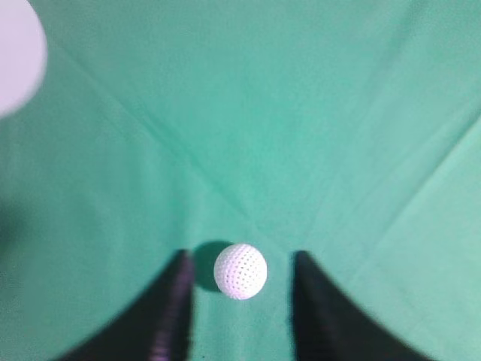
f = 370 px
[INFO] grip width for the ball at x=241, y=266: 0.04 m
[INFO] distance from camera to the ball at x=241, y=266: 0.27 m
